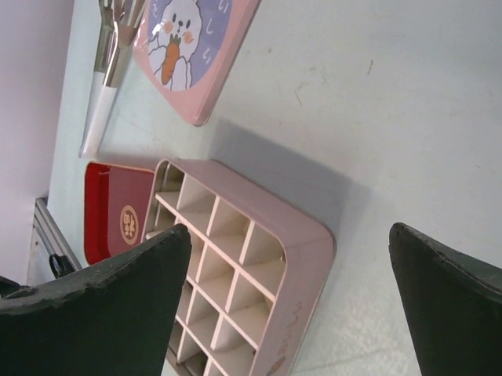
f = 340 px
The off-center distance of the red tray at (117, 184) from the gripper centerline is 25.9 cm to the left.
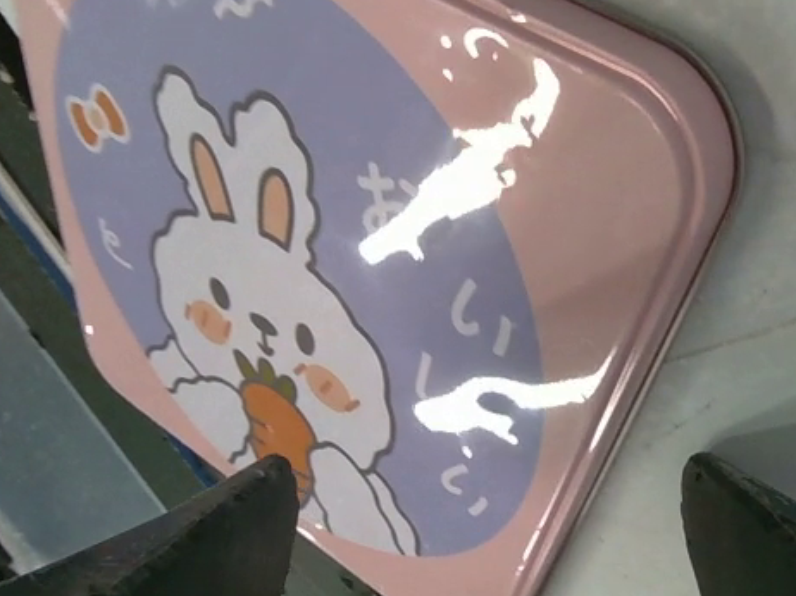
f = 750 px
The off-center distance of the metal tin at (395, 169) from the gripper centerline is 1.7 cm to the left.
